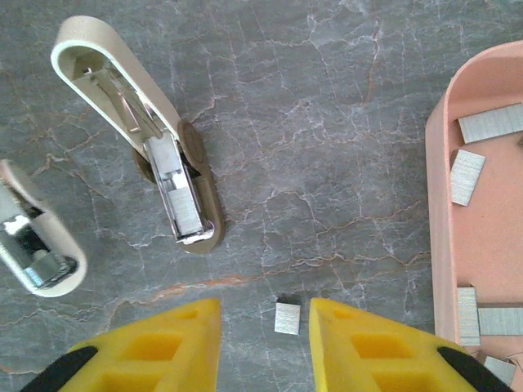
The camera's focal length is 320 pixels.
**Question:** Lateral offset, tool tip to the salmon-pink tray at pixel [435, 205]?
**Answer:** The off-center distance of the salmon-pink tray at pixel [435, 205] from the gripper centerline is 7.1 centimetres to the right.

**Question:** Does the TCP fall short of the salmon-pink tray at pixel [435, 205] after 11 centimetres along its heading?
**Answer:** no

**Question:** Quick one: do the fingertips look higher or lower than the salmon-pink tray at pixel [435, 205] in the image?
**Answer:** In the image, the fingertips appear lower than the salmon-pink tray at pixel [435, 205].

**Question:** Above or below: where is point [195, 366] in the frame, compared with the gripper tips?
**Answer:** Point [195, 366] appears below the gripper tips in the frame.

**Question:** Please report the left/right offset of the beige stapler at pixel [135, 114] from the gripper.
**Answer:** The side offset from the fingertips to the beige stapler at pixel [135, 114] works out to 5.8 centimetres to the left.

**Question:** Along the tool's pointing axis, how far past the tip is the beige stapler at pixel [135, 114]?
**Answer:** The along-axis distance from the fingertips to the beige stapler at pixel [135, 114] works out to 7.4 centimetres.

